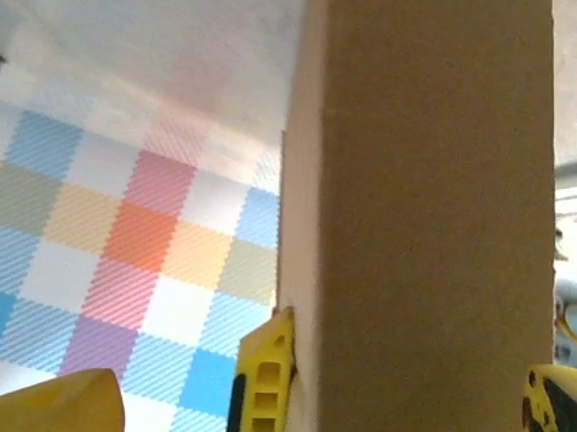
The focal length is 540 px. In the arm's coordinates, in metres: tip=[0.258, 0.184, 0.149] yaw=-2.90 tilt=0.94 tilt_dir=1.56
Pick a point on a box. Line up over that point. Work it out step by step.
Box: at (425, 205)
Going straight down, the gripper lands: above the image
Gap right in the image: about 0.012 m
Gap up in the image: about -0.023 m
Image right, in the arm's axes = (cos(yaw), sin(yaw)) = (cos(-2.90), sin(-2.90)) = (-0.971, -0.239)
Image up, in the arm's axes = (-sin(yaw), cos(yaw)) = (0.239, -0.971)
Move = gap right * image right + gap up * image up = 0.012 * (-0.971, -0.239) + (-0.023) * (0.239, -0.971) = (-0.017, 0.019) m
New position = tip + move = (0.258, 0.184) + (-0.017, 0.019) = (0.241, 0.203) m
Distance to move = sqrt((-0.017)^2 + 0.019^2) = 0.025 m
Lined up already (within 0.02 m)? 0.025 >= 0.02, so no
